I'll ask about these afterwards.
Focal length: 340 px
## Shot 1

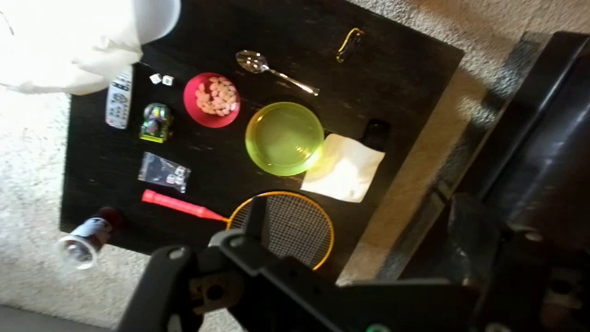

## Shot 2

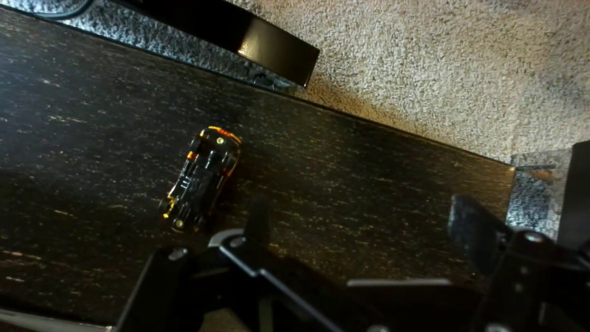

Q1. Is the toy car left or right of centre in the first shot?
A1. left

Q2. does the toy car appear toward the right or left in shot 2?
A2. left

